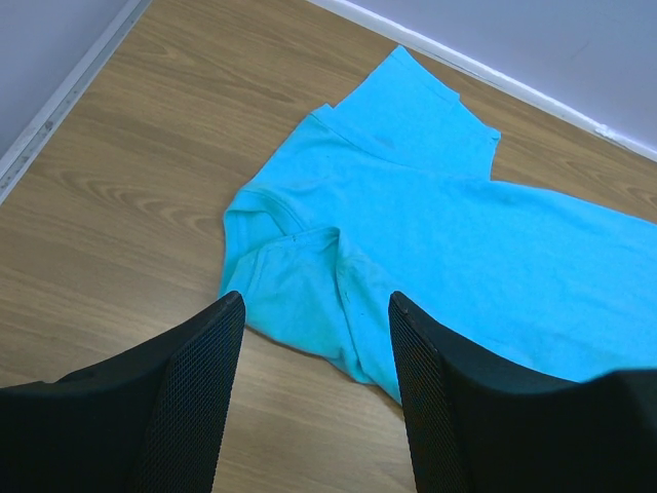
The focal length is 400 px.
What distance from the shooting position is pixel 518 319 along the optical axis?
1.308 feet

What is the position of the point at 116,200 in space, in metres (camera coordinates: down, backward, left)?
(-0.043, -0.340, 0.183)

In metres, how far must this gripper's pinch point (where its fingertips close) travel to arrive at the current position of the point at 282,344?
0.197

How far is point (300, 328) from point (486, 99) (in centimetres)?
37.2

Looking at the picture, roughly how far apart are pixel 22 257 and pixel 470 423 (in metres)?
0.359

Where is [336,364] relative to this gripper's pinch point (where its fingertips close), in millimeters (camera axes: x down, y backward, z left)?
(75, -185, -11)

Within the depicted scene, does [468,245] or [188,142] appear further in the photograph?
[468,245]

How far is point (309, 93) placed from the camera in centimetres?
43.0

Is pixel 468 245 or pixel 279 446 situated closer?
pixel 279 446

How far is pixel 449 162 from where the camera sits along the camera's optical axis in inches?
17.42

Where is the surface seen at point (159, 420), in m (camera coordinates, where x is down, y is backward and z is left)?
(0.033, -0.078, 0.034)

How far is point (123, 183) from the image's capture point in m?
0.347

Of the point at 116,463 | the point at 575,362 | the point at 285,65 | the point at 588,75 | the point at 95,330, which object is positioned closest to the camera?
the point at 116,463

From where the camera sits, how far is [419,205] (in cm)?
41.4

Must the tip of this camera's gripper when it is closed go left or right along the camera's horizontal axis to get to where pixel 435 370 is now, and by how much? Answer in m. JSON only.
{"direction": "right", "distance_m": 0.028}

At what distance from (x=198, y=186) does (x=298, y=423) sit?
22.1cm

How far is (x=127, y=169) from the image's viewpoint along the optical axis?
0.352 metres

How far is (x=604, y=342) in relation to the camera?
1.362 ft

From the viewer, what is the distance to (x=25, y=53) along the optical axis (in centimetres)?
34.9

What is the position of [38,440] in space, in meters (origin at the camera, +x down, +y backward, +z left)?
(0.024, -0.051, 0.037)

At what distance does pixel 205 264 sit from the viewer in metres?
0.342

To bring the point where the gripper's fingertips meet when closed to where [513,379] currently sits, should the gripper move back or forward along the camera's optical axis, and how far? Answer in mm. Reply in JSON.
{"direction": "back", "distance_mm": 78}

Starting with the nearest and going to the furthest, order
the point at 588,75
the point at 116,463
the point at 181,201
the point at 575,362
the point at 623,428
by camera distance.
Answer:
the point at 623,428 → the point at 116,463 → the point at 181,201 → the point at 575,362 → the point at 588,75

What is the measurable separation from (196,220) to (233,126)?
0.106 metres

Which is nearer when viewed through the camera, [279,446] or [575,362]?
[279,446]

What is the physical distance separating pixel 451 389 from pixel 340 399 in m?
0.276

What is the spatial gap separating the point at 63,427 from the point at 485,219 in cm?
43.2
